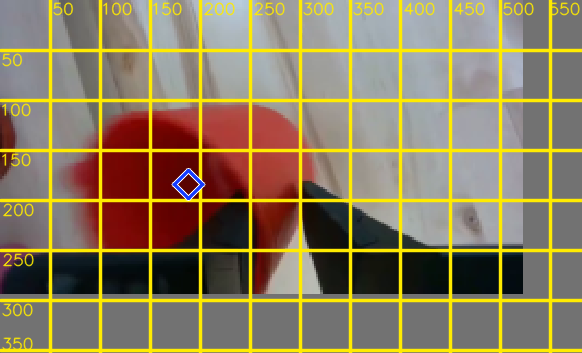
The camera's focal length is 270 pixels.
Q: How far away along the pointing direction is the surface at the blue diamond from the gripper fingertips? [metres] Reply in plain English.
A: That'd be 0.020 m.
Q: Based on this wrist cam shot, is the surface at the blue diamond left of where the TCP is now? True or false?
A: true
